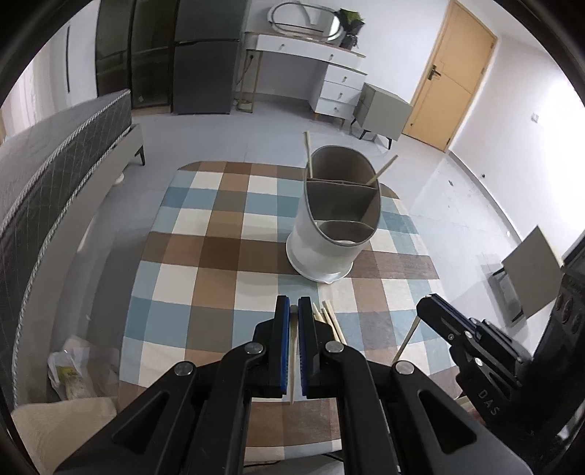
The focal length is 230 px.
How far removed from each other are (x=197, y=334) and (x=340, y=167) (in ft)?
0.997

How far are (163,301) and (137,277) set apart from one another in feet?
0.212

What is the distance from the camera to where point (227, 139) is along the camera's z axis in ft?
4.149

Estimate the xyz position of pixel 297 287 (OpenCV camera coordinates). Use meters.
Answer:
(0.008, 0.059, 0.346)

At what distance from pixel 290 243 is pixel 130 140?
3.209 feet

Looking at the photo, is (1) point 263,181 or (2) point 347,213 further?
(1) point 263,181

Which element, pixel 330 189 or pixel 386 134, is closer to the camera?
pixel 330 189

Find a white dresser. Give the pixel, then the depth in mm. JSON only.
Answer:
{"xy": [329, 73], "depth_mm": 1356}

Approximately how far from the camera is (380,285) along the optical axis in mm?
379

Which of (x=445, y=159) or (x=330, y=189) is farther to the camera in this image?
(x=445, y=159)

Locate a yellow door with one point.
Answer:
(449,84)

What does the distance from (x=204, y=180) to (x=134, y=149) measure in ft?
2.421

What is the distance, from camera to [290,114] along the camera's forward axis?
5.740ft

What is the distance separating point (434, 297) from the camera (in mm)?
145

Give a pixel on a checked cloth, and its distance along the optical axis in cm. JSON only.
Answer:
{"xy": [205, 255], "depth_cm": 34.4}

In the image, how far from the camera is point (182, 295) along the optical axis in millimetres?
296

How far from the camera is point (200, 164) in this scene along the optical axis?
1.600 feet

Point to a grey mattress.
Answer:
(55, 164)

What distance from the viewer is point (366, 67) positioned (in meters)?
1.606

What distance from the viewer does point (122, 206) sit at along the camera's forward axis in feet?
2.577

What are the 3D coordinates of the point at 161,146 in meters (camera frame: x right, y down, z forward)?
(-0.802, -0.630, 1.109)
